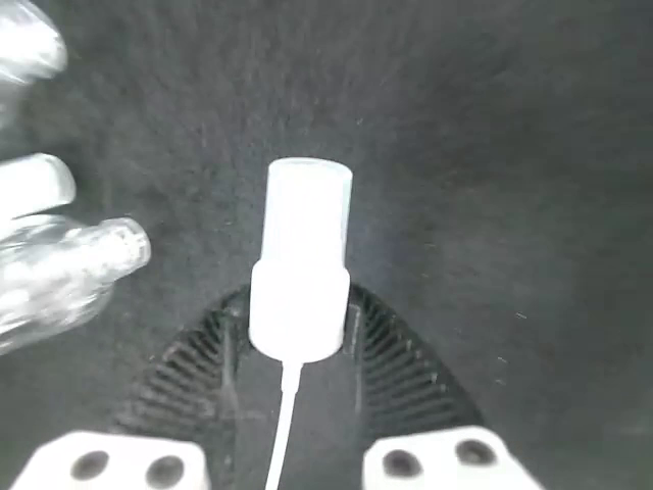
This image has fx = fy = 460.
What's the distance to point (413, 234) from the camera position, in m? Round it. Somewhere near 0.17 metres.
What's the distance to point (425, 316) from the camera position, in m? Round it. Somewhere near 0.18 metres.
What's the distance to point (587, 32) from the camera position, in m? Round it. Somewhere near 0.14 metres.
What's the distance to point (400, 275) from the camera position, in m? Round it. Somewhere near 0.17 metres.
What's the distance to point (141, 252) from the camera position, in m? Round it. Somewhere near 0.16 metres.
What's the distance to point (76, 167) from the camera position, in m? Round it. Somewhere near 0.16 metres.
